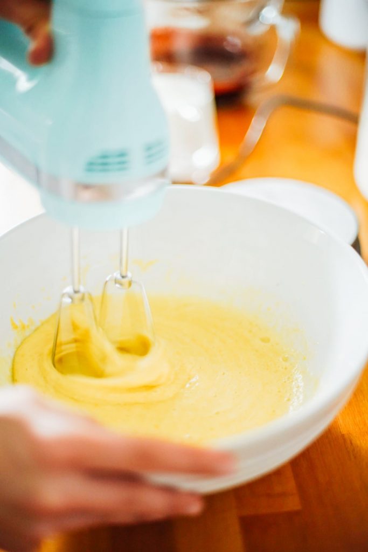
The object referred to as the white container located at (189, 121) is roughly 11.4 cm long.
The image puts the white dish located at (303, 203) at a depth of 90.2 cm.
Measured end to end, the white dish located at (303, 203) is approximately 11.9 cm.
The jar handle located at (283, 42) is at a depth of 117.3 cm.
